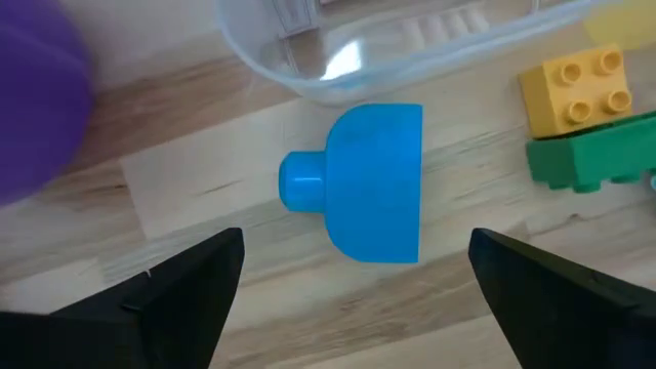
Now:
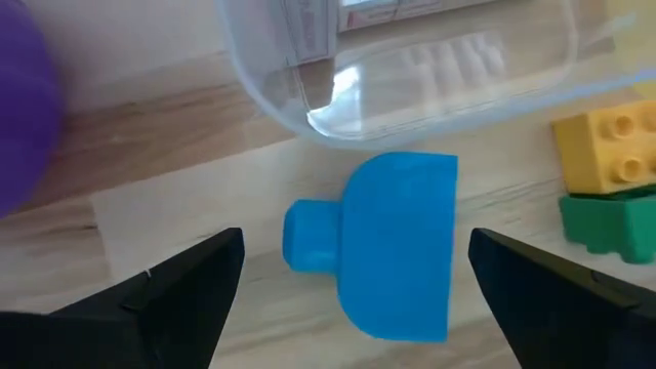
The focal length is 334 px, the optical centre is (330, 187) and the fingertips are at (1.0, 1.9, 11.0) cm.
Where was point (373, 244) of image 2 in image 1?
[353, 184]
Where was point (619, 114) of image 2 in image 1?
[569, 62]
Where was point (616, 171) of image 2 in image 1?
[568, 113]
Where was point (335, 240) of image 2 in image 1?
[322, 183]
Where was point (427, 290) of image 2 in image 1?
[399, 220]
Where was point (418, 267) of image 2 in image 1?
[391, 200]
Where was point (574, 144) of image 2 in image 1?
[535, 92]
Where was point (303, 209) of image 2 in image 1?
[295, 159]
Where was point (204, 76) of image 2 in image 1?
[205, 52]
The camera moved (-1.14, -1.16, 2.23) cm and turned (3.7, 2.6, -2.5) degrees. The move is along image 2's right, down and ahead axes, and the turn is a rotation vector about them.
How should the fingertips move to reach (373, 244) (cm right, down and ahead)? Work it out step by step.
In image 1: (353, 184)
Lens distortion: small
Without the rotation = (353, 184) rotated by (-3.7, -2.6, 2.5) degrees = (337, 206)
Disparity in y = 206 − 244 = -38 px
Pixels from centre = 206 − 187 = 19 px
Depth = (focal length × move down − pixels from centre × move ahead) ÷ disparity = (334 × (-1.16) − 19 × 2.23) ÷ (-38) = (-387.44 − 42.37) ÷ (-38) = -429.81 ÷ (-38) = 11.3 cm
Right of the camera = (x − centre x) × depth ÷ focal length = (373 − 330) × 11.3 ÷ 334 = 1.5 cm
Down from the camera = (y − centre y) × depth ÷ focal length = (244 − 187) × 11.3 ÷ 334 = 1.9 cm
Offset = (right, down, depth) − fingertips = (1.5, 1.9, 11.3) − (1.0, 1.9, 11.0) = (0.5, 0.0, 0.3) cm
Between the fingers? yes
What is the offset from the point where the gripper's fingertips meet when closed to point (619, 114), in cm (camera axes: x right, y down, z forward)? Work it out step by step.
In image 1: (569, 62)
Lens distortion: small
Without the rotation = (569, 62) rotated by (-3.7, -2.6, 2.5) degrees = (547, 99)
Disparity in x = 547 − 619 = -72 px
Pixels from centre = 547 − 330 = 217 px
Depth = (focal length × move right − pixels from centre × move ahead) ÷ disparity = (334 × (-1.14) − 217 × 2.23) ÷ (-72) = (-380.76 − 483.91) ÷ (-72) = -864.67 ÷ (-72) = 12.0 cm
Right of the camera ≈ 10.6 cm
Down from the camera ≈ -2.7 cm
Offset = (right, down, depth) − fingertips = (10.6, -2.7, 12.0) − (1.0, 1.9, 11.0) = (9.6, -4.6, 1.0) cm
Between the fingers? no
